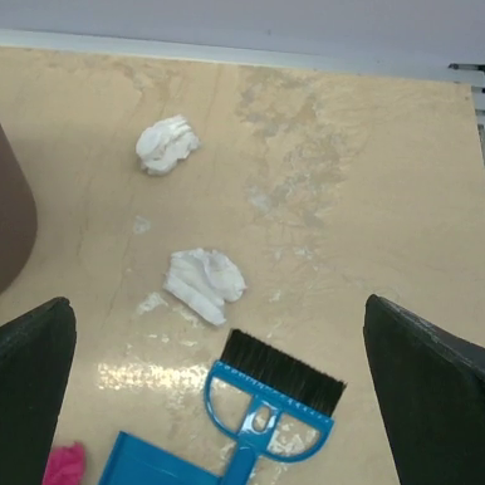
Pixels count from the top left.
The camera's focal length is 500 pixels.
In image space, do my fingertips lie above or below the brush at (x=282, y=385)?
above
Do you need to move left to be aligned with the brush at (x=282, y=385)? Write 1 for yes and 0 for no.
0
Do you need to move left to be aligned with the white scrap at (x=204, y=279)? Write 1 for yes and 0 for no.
1
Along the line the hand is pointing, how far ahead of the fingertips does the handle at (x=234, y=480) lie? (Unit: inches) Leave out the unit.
0.9
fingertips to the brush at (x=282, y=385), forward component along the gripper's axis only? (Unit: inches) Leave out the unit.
3.7
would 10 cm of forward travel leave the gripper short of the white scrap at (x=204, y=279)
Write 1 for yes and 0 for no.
1
